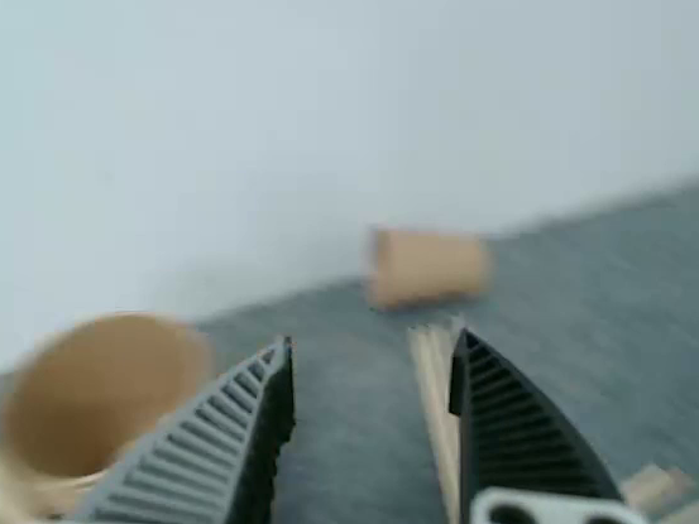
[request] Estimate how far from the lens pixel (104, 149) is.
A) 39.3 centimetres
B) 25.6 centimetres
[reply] A
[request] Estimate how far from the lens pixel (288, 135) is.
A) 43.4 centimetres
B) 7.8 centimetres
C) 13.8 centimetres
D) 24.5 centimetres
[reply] A
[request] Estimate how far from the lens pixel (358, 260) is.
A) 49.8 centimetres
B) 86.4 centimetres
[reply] A
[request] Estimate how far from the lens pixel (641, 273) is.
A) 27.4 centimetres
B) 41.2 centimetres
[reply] B
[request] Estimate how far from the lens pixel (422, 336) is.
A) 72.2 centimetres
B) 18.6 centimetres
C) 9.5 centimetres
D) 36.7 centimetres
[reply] D
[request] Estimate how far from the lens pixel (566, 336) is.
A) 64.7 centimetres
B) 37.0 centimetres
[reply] B
